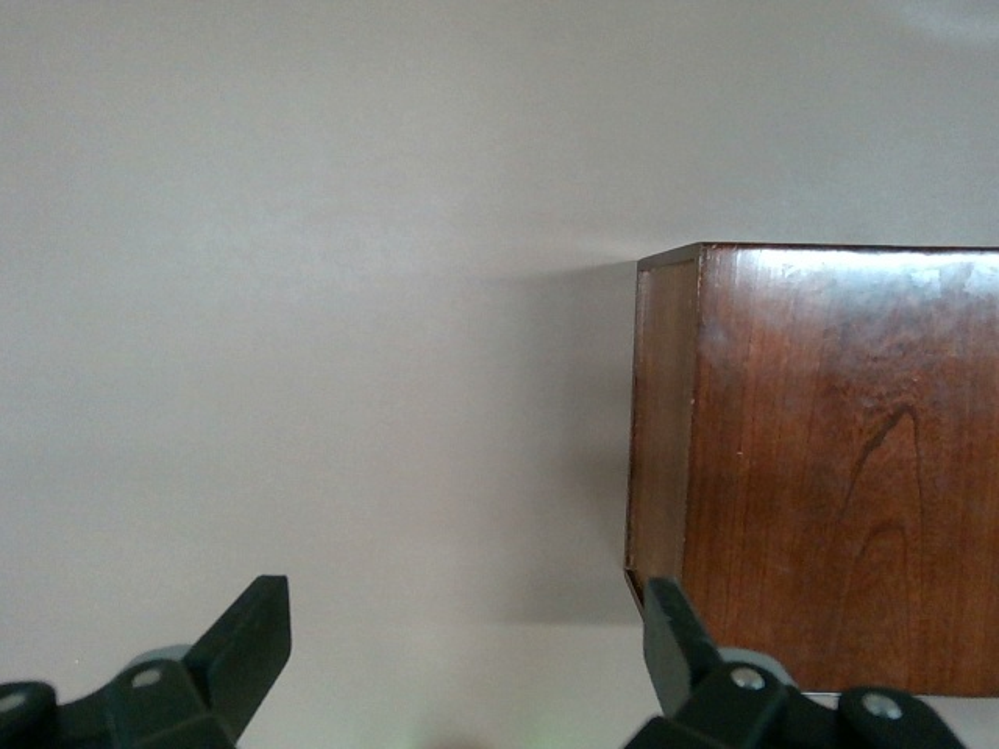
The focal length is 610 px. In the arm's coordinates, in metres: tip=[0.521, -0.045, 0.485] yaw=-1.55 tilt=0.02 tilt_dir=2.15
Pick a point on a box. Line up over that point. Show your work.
Box: pixel (843, 468)
Where the gripper would land: (501, 395)
Error right in the picture ≈ 0.255 m
Error up in the picture ≈ -0.033 m
Picture right, in the arm's axes = (cos(yaw), sin(yaw)) = (cos(-1.55), sin(-1.55)) = (0.021, -1.000)
Picture up, in the arm's axes = (-sin(yaw), cos(yaw)) = (1.000, 0.021)
Move = error right × picture right + error up × picture up = 0.255 × (0.021, -1.000) + (-0.033) × (1.000, 0.021) = (-0.028, -0.256) m
Goal = tip + move = (0.521, -0.045) + (-0.028, -0.256) = (0.493, -0.301) m
Length of the move = √((-0.028)² + (-0.256)²) = 0.258 m
Lined up already (within 0.02 m)? 0.258 ≥ 0.02, so no
